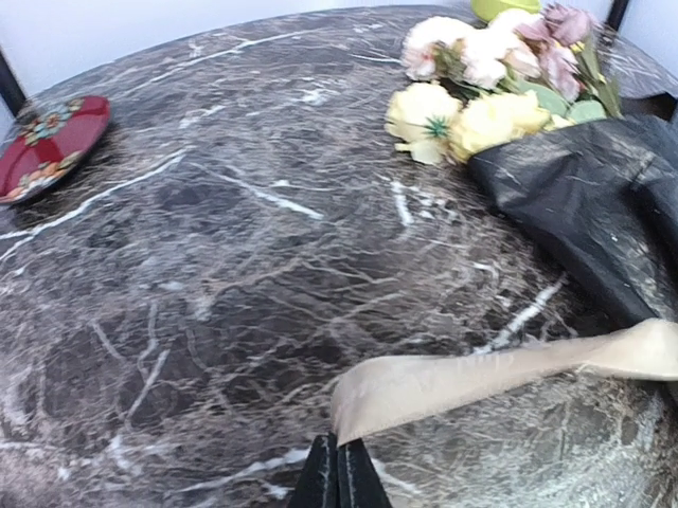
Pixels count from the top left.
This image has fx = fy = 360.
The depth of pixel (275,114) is 29.0 cm.
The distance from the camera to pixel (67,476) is 13.7 cm.
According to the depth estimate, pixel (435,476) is 14.2 cm from the camera.
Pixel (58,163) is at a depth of 26.9 cm.
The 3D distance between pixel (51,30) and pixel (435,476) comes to 66.5 cm.
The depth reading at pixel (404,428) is 15.6 cm.
